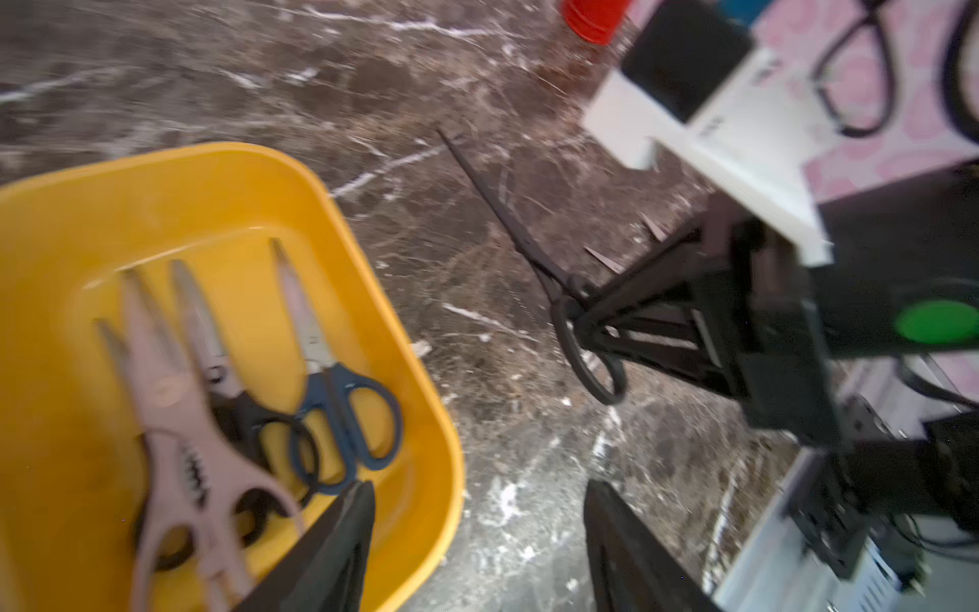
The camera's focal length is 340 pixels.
**Question:** Is the scissors seen at x=331, y=381 at a distance of less than 30 cm from the tips of the gripper fingers?
**Answer:** yes

